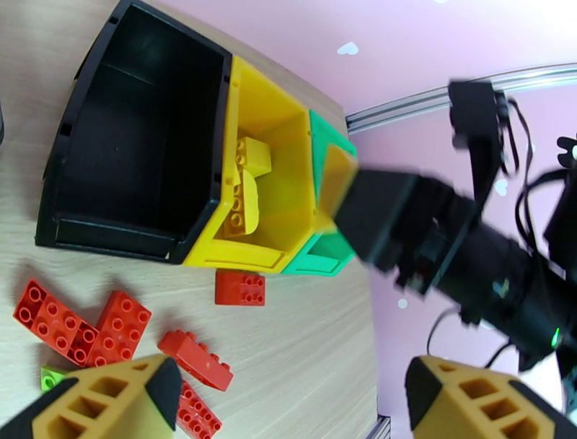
Operator: Gust hitting the black bin seen at (108,231) on its outward-facing side: would it move left or right in the photo?
Robot: right
Operator: If this photo were flipped top-to-bottom, on which side of centre would the red bricks seen at (58,318) be: right or left?
Robot: left
